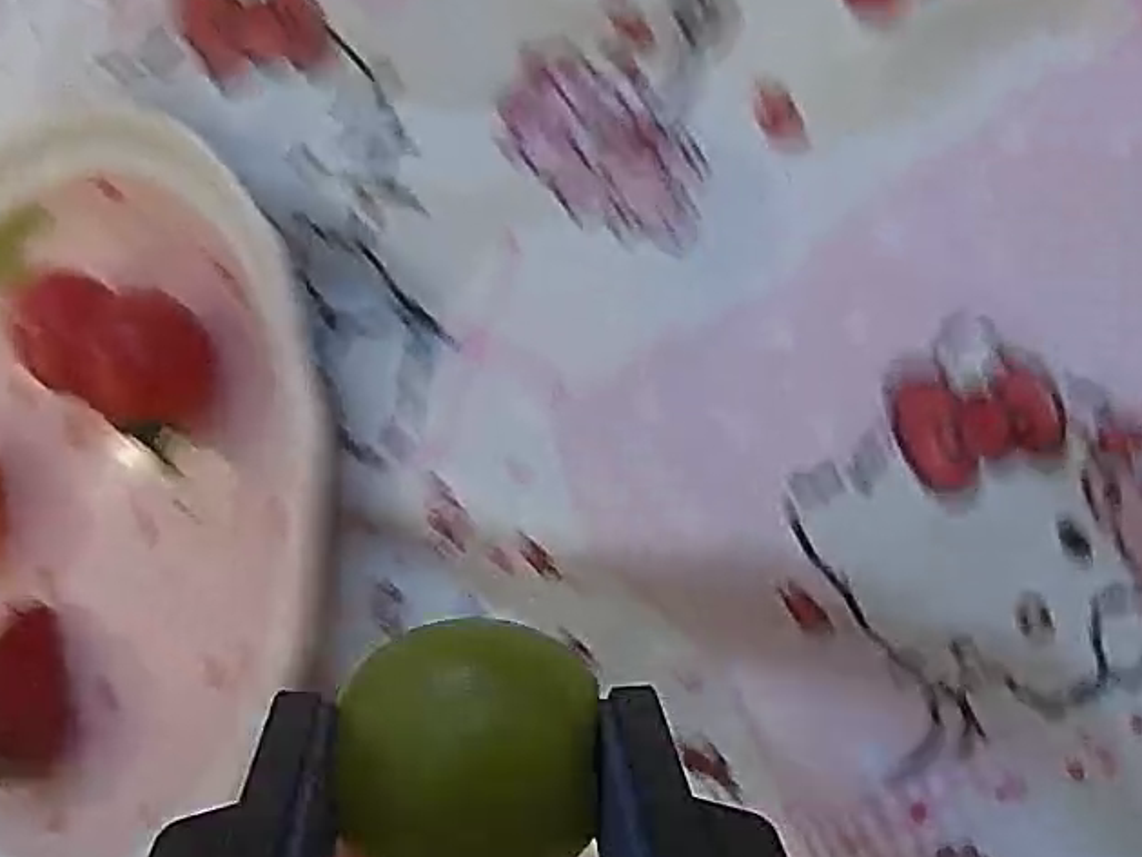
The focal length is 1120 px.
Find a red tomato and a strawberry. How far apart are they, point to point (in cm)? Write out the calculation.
Red tomato: pixel (51, 318), depth ≈ 25.2 cm
Strawberry: pixel (0, 719), depth ≈ 24.3 cm
Difference in the image plane ≈ 9.6 cm
Depth difference = 25.2 - 24.3 = 0.9 cm
Straight-line distance = √(difference in the image plane² + depth difference²) = √(9.6² + 0.9²) = 9.6 cm
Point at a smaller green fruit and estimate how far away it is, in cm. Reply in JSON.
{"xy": [465, 768], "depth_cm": 11.5}
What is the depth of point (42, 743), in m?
0.250
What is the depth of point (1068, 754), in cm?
13.0
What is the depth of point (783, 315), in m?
0.163
